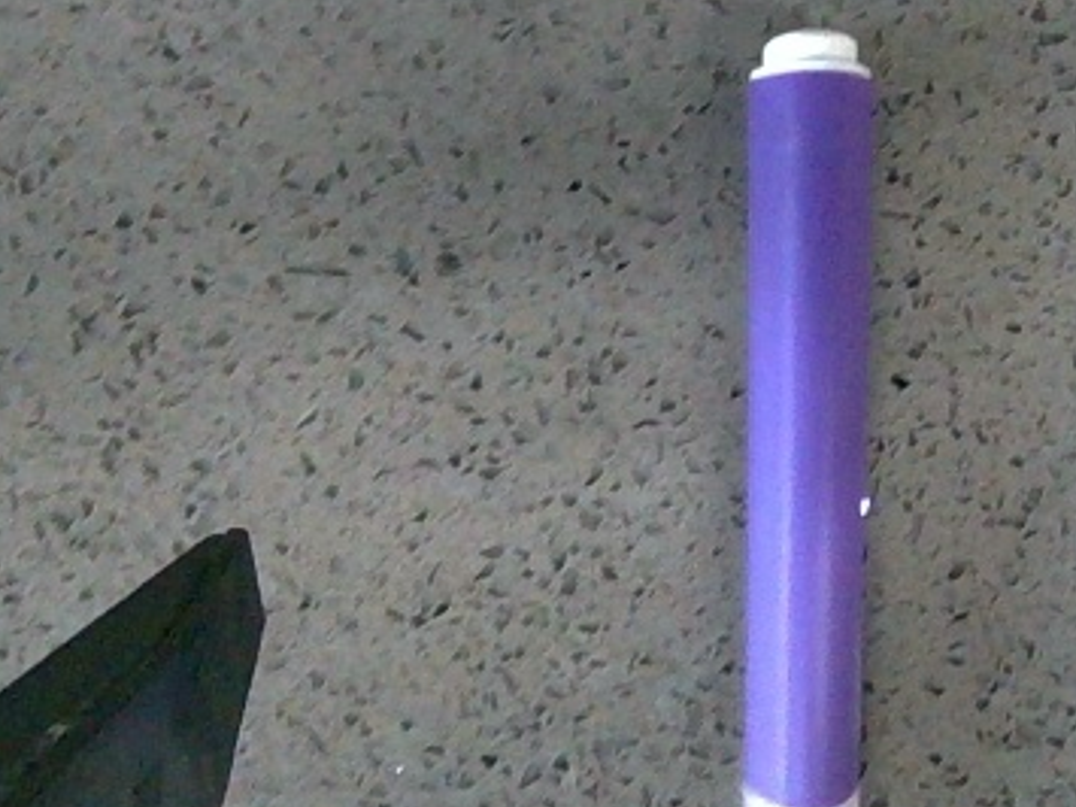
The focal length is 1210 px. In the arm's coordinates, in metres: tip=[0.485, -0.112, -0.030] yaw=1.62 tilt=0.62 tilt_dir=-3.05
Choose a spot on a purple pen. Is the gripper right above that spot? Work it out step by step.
Purple pen: at (813, 98)
Where the gripper would land: (697, 531)
Gap right in the image ≈ 0.013 m
Gap up in the image ≈ 0.056 m
Image right, in the arm's axes = (cos(yaw), sin(yaw)) = (cos(1.62), sin(1.62)) = (-0.049, 0.999)
Image up, in the arm's axes = (-sin(yaw), cos(yaw)) = (-0.999, -0.049)
Move = gap right × image right + gap up × image up = 0.013 × (-0.049, 0.999) + 0.056 × (-0.999, -0.049) = (-0.057, 0.010) m
New position = tip + move = (0.485, -0.112) + (-0.057, 0.010) = (0.428, -0.102) m
Distance to move = √((-0.057)² + 0.010²) = 0.058 m
Lined up (within 0.02 m)? 0.058 ≥ 0.02, so no
